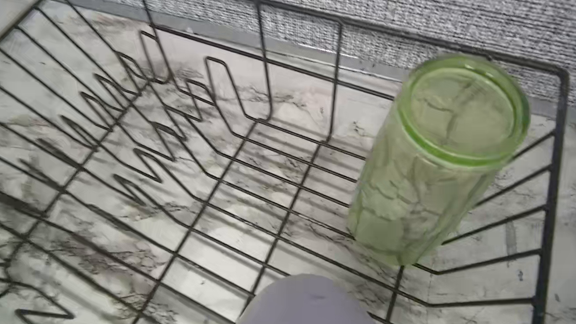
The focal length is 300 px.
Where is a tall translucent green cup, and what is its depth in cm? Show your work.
Location: (453, 130)
Endpoints: (385, 122), (480, 196)
Span in pixels = sqrt((480 - 385)**2 + (196 - 122)**2) = 120 px
Physical span ~ 5.9 cm
Depth = focal length * physical span / span in pixels = 300 * 5.9 / 120 = 14.8 cm
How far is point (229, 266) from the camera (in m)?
0.281
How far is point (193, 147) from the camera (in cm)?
33.9
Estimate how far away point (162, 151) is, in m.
0.340
